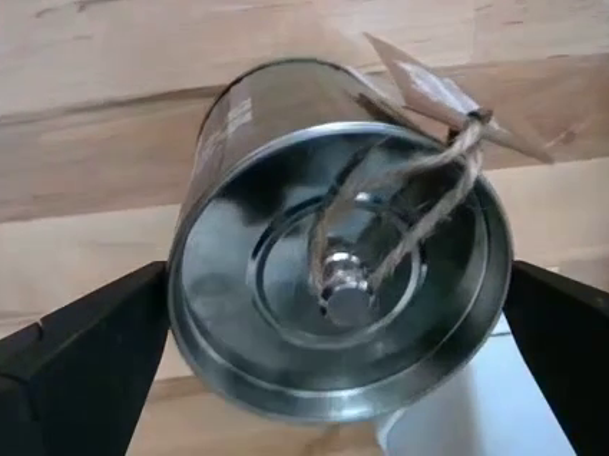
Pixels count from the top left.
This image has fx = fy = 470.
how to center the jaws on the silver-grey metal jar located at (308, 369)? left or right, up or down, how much Left: 0.9cm, down: 1.9cm
